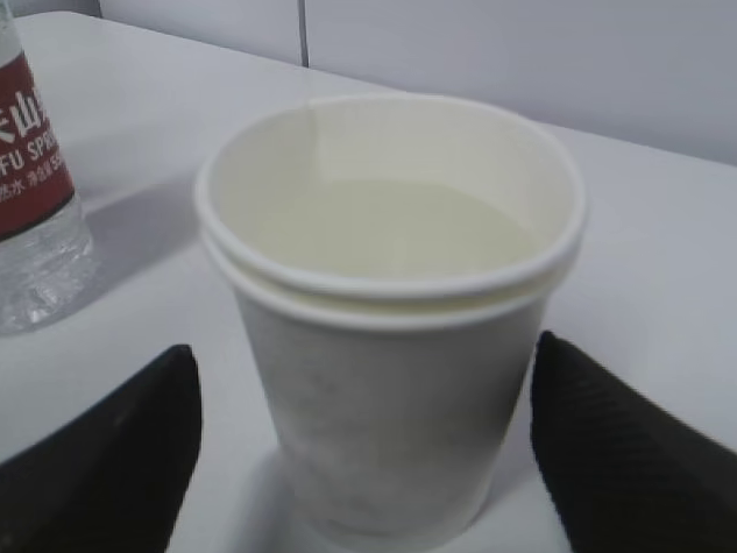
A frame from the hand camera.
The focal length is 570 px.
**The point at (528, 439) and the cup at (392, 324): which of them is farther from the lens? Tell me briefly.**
The point at (528, 439) is farther.

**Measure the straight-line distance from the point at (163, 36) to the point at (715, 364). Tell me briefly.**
Straight line: 542 millimetres.

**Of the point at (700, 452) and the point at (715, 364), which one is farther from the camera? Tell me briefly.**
The point at (715, 364) is the more distant one.

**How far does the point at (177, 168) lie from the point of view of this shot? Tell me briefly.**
Looks like 316 millimetres.

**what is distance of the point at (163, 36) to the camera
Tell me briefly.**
About 546 millimetres from the camera.

